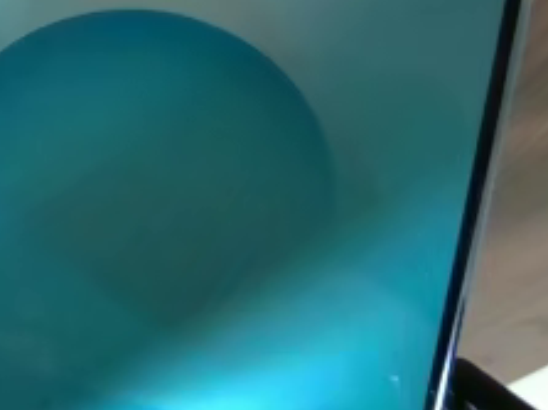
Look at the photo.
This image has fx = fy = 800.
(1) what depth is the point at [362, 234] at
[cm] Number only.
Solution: 8.3
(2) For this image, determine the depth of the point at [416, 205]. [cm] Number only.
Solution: 8.3
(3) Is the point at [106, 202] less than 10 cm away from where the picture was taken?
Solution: yes
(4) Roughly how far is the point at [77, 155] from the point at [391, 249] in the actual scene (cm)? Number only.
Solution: 3.3
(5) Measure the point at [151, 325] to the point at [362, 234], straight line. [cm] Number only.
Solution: 2.3
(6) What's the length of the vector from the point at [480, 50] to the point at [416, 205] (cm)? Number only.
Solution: 1.6
